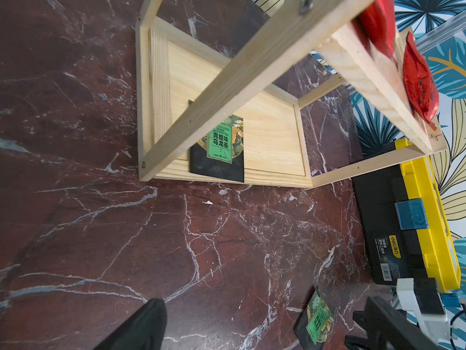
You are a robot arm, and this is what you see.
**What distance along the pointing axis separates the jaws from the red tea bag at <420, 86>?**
around 20 centimetres

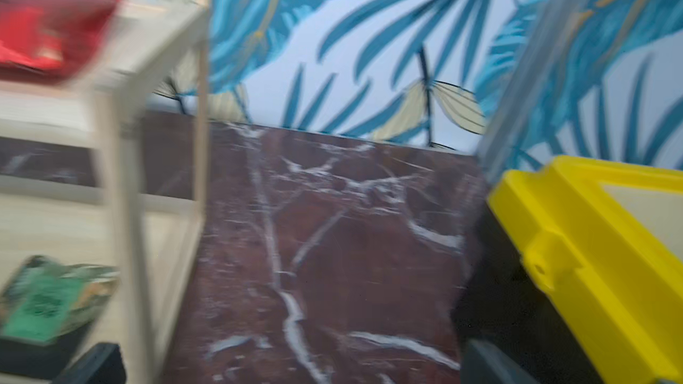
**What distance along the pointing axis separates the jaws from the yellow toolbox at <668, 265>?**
around 8 centimetres

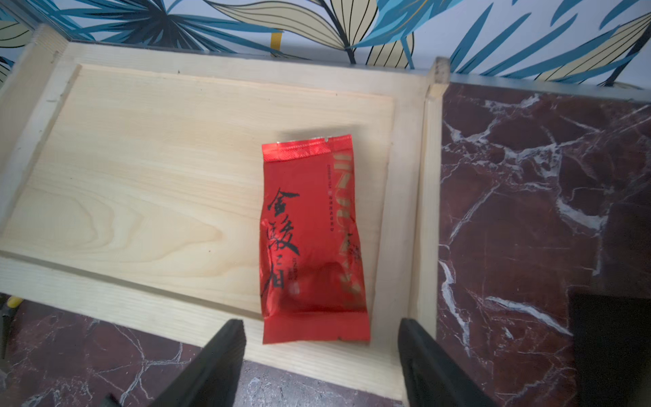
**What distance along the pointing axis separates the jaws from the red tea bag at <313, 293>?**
around 2 centimetres

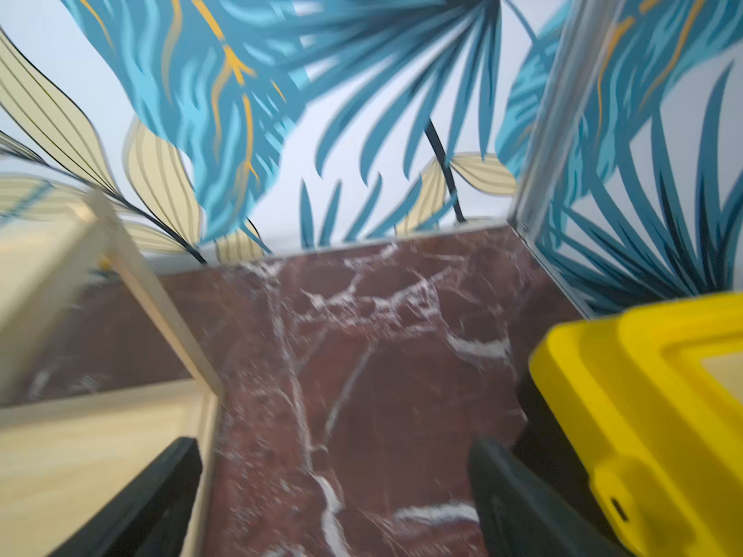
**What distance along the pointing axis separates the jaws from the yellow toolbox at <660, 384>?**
around 3 centimetres

